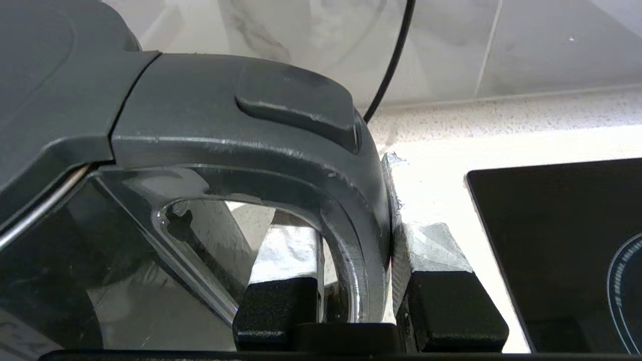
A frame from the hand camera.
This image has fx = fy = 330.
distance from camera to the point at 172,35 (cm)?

27 cm

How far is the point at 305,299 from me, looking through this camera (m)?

0.08 m

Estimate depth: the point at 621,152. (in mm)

330 mm

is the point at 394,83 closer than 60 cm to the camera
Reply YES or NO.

YES

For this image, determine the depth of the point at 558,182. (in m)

0.31 m

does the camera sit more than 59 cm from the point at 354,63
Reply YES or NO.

NO

